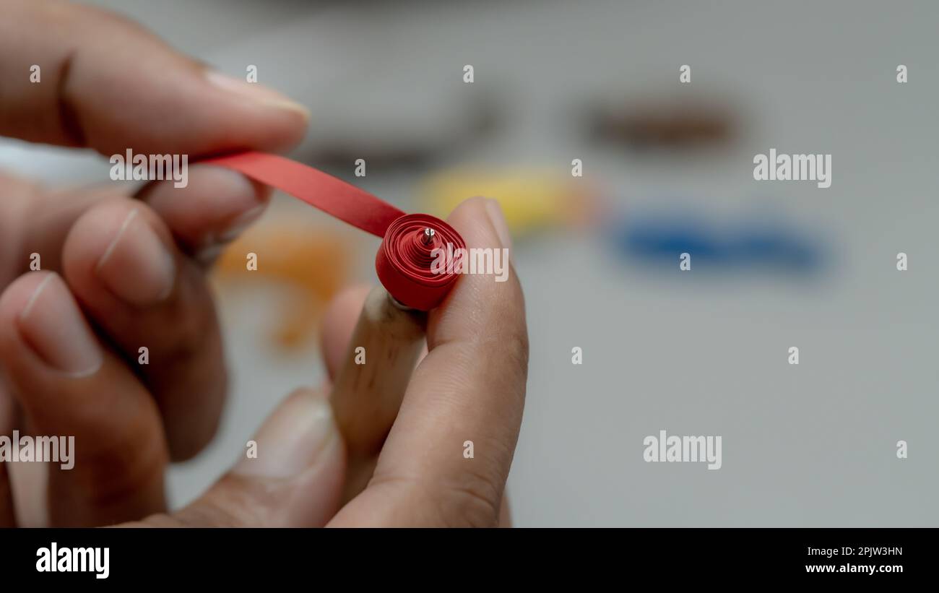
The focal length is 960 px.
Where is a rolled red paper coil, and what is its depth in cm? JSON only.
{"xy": [370, 218], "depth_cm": 17.9}
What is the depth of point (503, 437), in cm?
16.0
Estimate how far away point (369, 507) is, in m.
0.152
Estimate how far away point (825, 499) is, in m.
0.246
